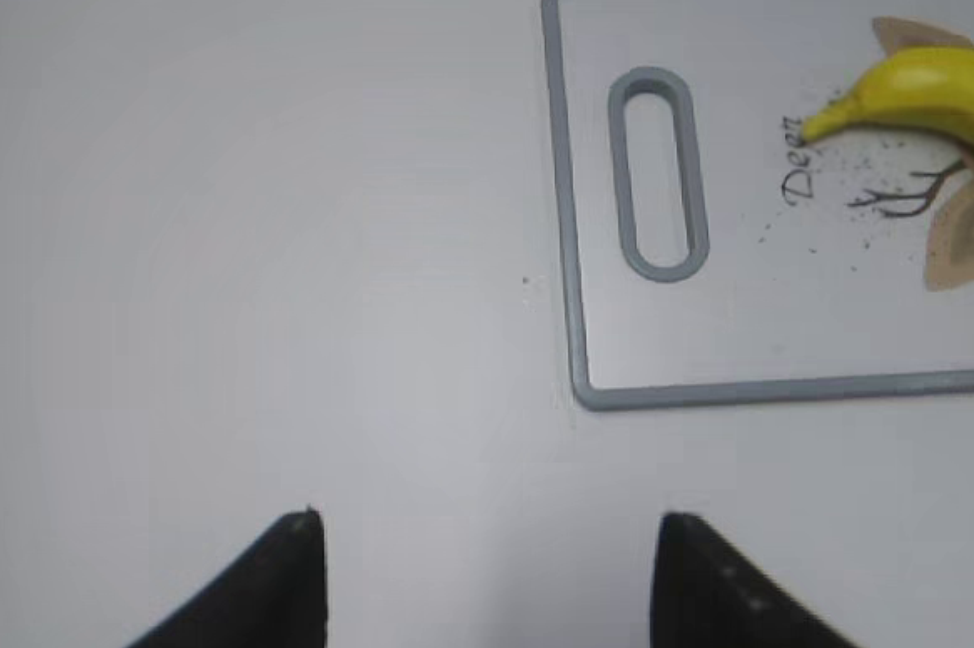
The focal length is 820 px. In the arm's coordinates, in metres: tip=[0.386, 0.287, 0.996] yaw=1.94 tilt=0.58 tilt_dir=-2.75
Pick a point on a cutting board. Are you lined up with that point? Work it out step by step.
Cutting board: at (737, 339)
Spot straight below the gripper: (485, 554)
Error right in the picture ≈ 0.112 m
Error up in the picture ≈ 0.095 m
Picture right, in the arm's axes = (cos(yaw), sin(yaw)) = (cos(1.94), sin(1.94)) = (-0.361, 0.933)
Picture up, in the arm's axes = (-sin(yaw), cos(yaw)) = (-0.933, -0.361)
Move = error right × picture right + error up × picture up = 0.112 × (-0.361, 0.933) + 0.095 × (-0.933, -0.361) = (-0.129, 0.070) m
Goal = tip + move = (0.386, 0.287) + (-0.129, 0.070) = (0.257, 0.357) m
Length of the move = √((-0.129)² + 0.070²) = 0.147 m
Lined up (within 0.02 m)? 0.147 ≥ 0.02, so no
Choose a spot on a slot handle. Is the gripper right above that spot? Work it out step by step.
Slot handle: at (657, 172)
Spot straight below the gripper: (485, 554)
Error right in the picture ≈ 0.080 m
Error up in the picture ≈ 0.178 m
Picture right, in the arm's axes = (cos(yaw), sin(yaw)) = (cos(1.94), sin(1.94)) = (-0.361, 0.933)
Picture up, in the arm's axes = (-sin(yaw), cos(yaw)) = (-0.933, -0.361)
Move = error right × picture right + error up × picture up = 0.080 × (-0.361, 0.933) + 0.178 × (-0.933, -0.361) = (-0.195, 0.010) m
Goal = tip + move = (0.386, 0.287) + (-0.195, 0.010) = (0.191, 0.297) m
Length of the move = √((-0.195)² + 0.010²) = 0.195 m
Lined up (within 0.02 m)? 0.195 ≥ 0.02, so no
